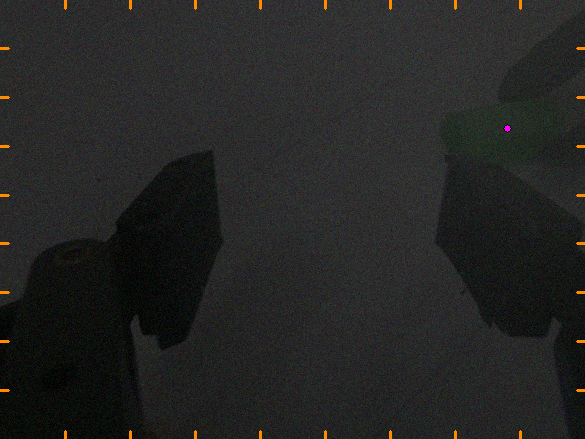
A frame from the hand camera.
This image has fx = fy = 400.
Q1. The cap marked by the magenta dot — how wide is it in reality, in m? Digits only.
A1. 0.022

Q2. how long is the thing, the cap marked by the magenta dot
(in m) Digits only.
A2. 0.044

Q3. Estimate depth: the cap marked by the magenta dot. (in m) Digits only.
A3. 0.146

